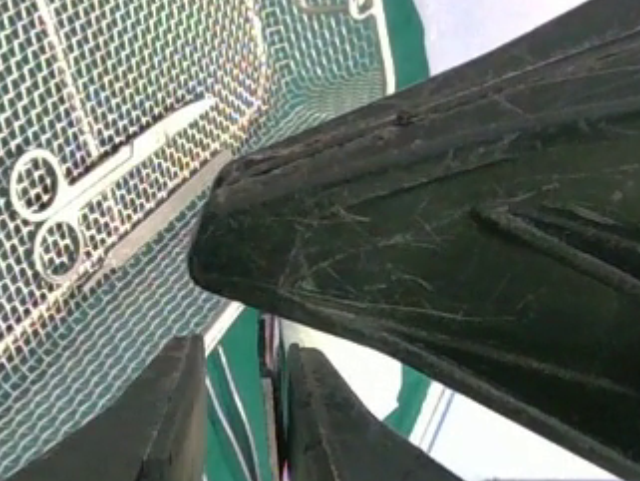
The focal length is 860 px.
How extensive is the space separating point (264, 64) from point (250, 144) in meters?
0.05

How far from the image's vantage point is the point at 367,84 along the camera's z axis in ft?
1.55

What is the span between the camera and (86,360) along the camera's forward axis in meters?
0.34

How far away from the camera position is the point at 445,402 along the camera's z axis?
780mm

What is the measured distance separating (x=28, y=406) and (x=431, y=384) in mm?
491

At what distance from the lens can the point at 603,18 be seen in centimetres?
10.2

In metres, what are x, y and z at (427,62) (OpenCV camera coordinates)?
(0.085, -0.143, 0.705)

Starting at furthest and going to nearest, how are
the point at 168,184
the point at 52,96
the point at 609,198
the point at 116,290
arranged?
the point at 168,184 > the point at 116,290 > the point at 52,96 > the point at 609,198

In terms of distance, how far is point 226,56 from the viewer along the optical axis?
0.43 metres

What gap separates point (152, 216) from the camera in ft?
1.24

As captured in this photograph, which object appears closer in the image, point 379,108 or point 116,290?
point 379,108

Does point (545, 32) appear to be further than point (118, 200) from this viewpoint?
No

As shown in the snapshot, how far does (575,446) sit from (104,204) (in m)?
0.27

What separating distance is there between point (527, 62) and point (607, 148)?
1.5cm

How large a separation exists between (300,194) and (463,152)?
1.9cm

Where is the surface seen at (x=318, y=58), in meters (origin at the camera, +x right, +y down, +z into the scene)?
(-0.002, -0.100, 0.478)

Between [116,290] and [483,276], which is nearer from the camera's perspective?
[483,276]

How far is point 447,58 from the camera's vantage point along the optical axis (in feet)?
2.41

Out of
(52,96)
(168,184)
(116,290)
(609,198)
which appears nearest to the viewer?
(609,198)

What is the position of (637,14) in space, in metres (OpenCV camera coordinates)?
(0.036, -0.026, 0.100)

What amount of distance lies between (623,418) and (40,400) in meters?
0.25

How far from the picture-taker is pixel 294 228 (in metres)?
0.10

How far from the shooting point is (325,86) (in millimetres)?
481
